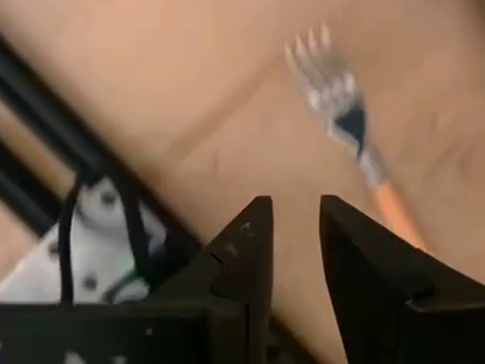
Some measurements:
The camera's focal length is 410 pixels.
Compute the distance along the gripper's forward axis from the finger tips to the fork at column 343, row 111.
Around 13.6 centimetres forward.
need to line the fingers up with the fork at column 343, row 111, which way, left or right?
Right, judging by the image.
